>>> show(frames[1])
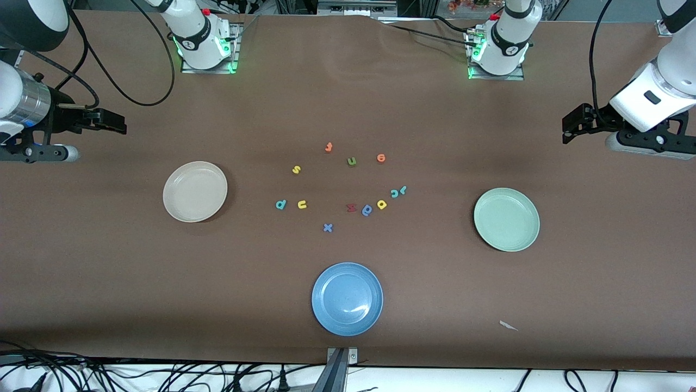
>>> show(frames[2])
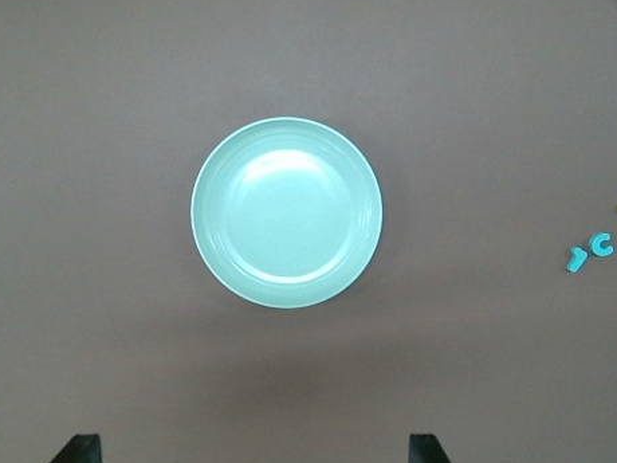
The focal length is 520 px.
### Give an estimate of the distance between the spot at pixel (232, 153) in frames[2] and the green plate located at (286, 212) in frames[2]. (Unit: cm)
8.4

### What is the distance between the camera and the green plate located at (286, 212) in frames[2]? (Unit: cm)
55.8

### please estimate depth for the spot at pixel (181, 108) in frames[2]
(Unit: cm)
55.1

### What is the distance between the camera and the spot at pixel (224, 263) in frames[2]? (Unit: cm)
55.3

